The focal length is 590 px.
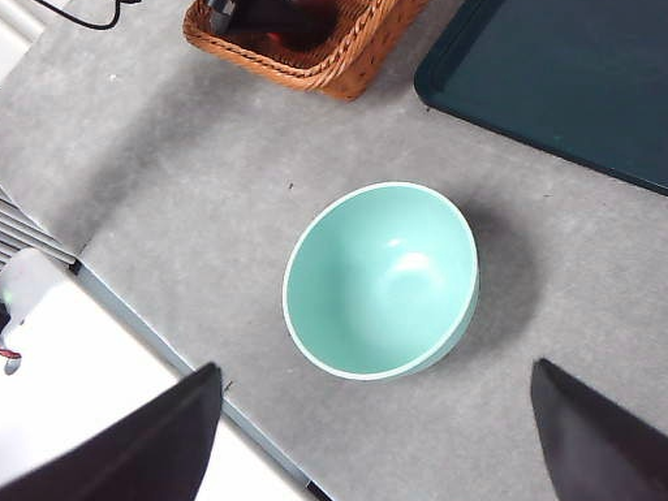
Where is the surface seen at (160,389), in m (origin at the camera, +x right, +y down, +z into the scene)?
(-0.125, 0.101, 0.439)

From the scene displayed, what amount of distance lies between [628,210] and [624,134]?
50mm

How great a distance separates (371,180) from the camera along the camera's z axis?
42.9cm

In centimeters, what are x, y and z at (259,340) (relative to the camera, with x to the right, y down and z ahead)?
(-5.2, 6.3, 41.8)

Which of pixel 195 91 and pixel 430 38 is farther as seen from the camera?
pixel 195 91

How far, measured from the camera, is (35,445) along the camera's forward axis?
1.547ft

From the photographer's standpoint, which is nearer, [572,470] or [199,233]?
[572,470]

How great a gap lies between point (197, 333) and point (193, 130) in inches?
7.83

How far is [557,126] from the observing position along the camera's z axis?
372 millimetres

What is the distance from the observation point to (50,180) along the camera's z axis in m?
0.611

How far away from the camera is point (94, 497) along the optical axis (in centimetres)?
8.0

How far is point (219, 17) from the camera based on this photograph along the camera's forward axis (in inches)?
17.48

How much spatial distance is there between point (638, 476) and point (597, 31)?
1.255ft

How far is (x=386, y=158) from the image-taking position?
0.431 meters

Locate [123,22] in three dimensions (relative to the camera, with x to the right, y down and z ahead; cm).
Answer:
(-23.4, -25.5, 67.3)

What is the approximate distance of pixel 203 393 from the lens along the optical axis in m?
0.112

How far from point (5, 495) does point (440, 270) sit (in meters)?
0.304

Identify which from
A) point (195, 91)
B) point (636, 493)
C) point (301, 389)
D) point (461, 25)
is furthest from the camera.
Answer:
point (195, 91)

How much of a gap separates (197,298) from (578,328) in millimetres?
278

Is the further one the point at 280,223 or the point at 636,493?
the point at 280,223

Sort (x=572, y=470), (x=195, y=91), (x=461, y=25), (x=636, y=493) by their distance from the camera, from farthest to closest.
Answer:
1. (x=195, y=91)
2. (x=461, y=25)
3. (x=572, y=470)
4. (x=636, y=493)

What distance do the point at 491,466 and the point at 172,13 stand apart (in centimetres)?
55.2

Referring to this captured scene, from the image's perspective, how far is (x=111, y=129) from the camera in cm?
60.0
